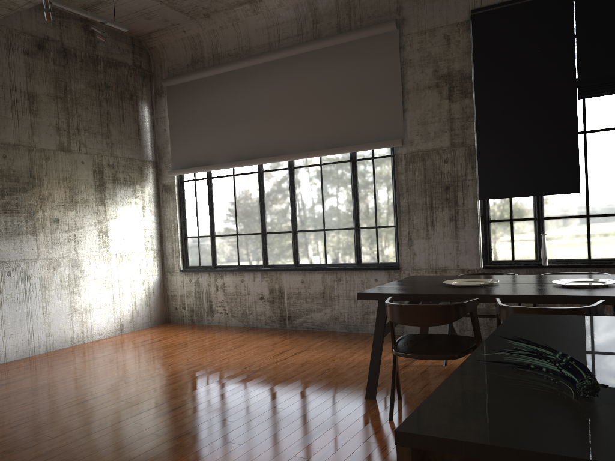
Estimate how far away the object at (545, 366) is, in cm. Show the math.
Edges: (492, 352), (598, 395)
Real size ≈ 25.5 cm
Size in the image = sqrt((598 - 492)^2 + (395 - 352)^2) = 114 px
Focal length ≈ 530 px
Distance from the camera = focal length * real size / size in the image = 530 * 25.5 / 114 = 118.6 cm
